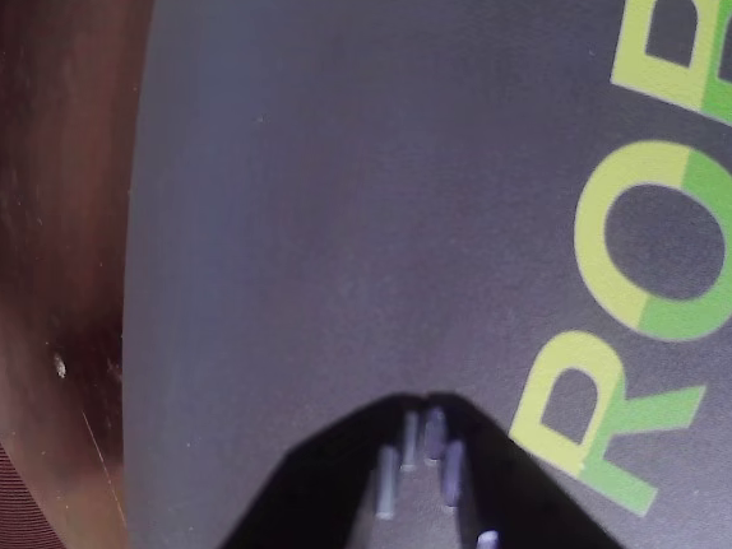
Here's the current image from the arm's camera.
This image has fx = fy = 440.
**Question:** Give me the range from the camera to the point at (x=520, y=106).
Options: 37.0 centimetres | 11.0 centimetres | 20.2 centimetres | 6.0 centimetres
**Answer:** 11.0 centimetres

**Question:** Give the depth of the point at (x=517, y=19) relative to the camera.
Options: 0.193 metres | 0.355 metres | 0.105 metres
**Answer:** 0.105 metres

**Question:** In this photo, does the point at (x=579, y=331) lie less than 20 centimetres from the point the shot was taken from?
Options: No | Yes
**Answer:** Yes

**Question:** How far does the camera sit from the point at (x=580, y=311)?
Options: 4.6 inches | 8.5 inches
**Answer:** 4.6 inches

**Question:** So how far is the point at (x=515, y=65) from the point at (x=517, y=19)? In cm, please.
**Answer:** 0.9 centimetres

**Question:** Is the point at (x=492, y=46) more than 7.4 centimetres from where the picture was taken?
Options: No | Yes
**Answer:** Yes

